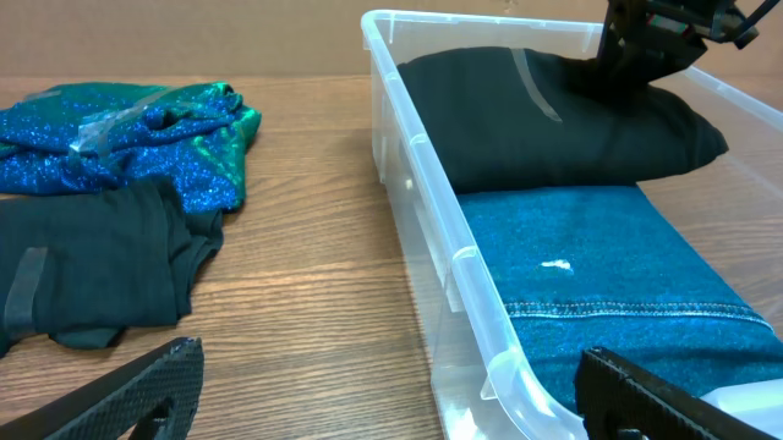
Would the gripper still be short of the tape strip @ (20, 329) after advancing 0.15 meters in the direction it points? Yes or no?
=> No.
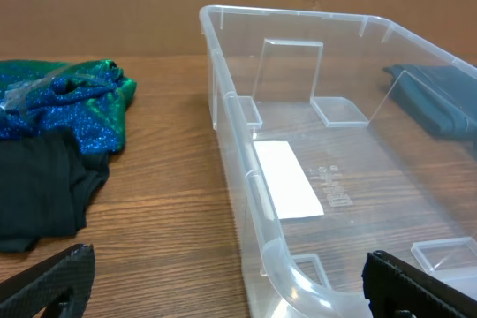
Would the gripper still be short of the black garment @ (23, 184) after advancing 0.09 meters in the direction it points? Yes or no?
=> Yes.
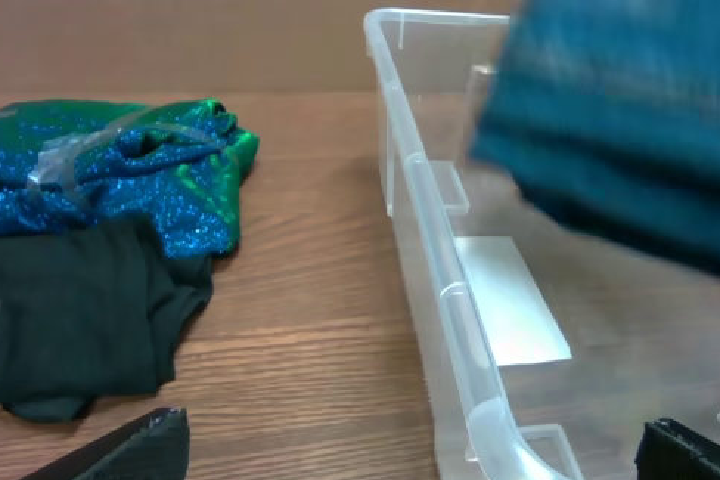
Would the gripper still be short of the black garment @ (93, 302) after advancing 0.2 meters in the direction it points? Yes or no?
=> No.
